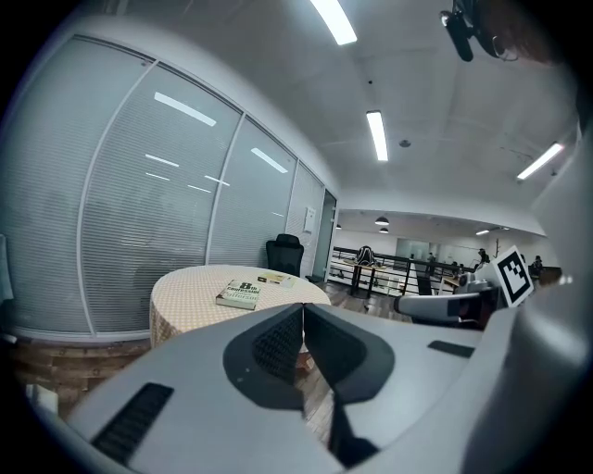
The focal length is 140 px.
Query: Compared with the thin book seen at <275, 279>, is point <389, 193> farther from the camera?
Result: Yes
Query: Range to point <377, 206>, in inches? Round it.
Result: Roughly 126 in
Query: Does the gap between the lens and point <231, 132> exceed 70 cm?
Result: Yes
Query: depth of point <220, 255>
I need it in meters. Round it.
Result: Roughly 1.30 m
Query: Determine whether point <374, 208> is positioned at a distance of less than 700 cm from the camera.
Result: Yes
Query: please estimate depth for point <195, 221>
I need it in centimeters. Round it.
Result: Roughly 107 cm
